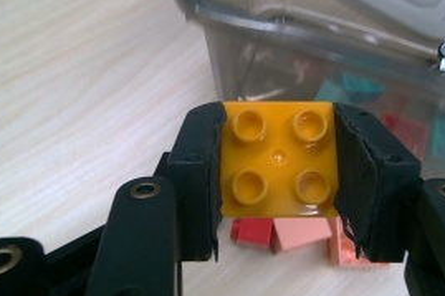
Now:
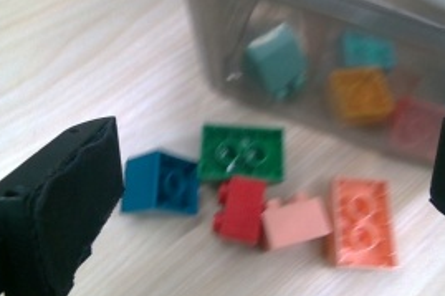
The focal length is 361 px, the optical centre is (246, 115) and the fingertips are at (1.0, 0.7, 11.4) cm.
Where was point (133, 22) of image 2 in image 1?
[155, 55]
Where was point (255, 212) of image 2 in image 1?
[267, 219]
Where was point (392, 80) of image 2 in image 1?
[383, 101]
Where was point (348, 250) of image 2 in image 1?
[348, 251]
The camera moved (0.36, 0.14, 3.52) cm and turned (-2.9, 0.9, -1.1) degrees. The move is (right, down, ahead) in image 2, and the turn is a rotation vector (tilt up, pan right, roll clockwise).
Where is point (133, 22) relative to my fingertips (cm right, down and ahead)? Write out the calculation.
In image 1: (155, 55)
Lens distortion: small, but there's too little parallax to triangulate reliably
Depth ≈ 26.4 cm
Right of the camera = (x - centre x) * depth / focal length = (133 - 246) * 26.4 / 361 = -8.3 cm
Down from the camera = (y - centre y) * depth / focal length = (22 - 115) * 26.4 / 361 = -6.8 cm
From the fingertips = (right, down, depth) - fingertips = (-8.3, -6.8, 26.4) - (1.0, 0.7, 11.4) = (-9.3, -7.5, 15.0) cm
Between the fingers? no
